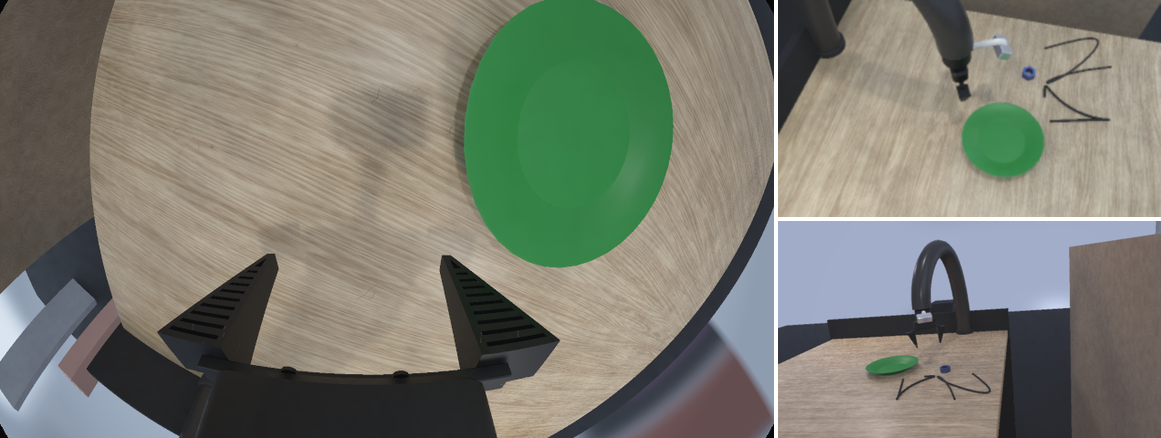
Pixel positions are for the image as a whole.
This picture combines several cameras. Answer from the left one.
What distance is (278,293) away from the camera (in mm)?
217

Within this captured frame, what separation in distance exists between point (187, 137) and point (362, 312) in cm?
20.0

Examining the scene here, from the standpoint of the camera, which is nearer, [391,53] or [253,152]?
[391,53]

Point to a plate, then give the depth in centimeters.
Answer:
(567,132), 14.9 centimeters

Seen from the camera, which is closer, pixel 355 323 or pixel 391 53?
pixel 391 53

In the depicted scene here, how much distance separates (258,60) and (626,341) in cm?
55.0

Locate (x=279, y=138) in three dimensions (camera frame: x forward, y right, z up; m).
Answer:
(0.160, -0.069, 0.051)

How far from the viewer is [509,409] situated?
1.096ft

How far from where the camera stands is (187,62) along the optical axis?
0.13 metres

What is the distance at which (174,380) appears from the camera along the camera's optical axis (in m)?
0.28

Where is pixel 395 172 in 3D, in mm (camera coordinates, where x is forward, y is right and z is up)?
(170, 5, 29)

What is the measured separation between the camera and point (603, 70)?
4.97 inches

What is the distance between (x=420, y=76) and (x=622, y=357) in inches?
20.41

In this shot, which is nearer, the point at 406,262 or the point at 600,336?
the point at 406,262

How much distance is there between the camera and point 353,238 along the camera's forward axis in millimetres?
192

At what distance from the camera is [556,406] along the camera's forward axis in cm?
35.3

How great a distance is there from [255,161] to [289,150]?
27 millimetres

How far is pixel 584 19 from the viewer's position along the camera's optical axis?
0.339 feet
